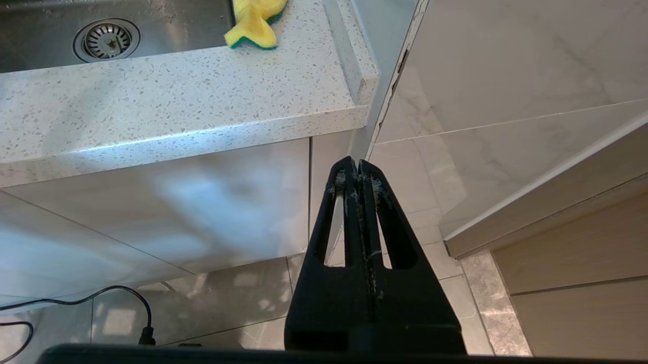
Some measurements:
So how far away from us is the sponge at [253, 22] in this picture, in cm? Number only.
31.4
the depth at the point at [22, 76], in cm? Number only.
30.6
Has the point at [476, 73] got more than 10 centimeters of space between it and the camera? True or false?
true
Quick one: depth of the point at [52, 102], in cm? Number only.
29.2
Work out how far the point at [461, 290] is from the camera's viewpoint. Measure in cm. Number only.
103.4
distance from camera to the point at [332, 40], in cm? Number only.
33.6
When you look at this photo, can you tell me which of the two, the point at [470, 296] or the point at [579, 284], is positioned farther away from the camera that took it?
point at [470, 296]
Please give distance of the sponge at [253, 22] from the point at [52, 102]. Measure in cm. Number only.
19.8
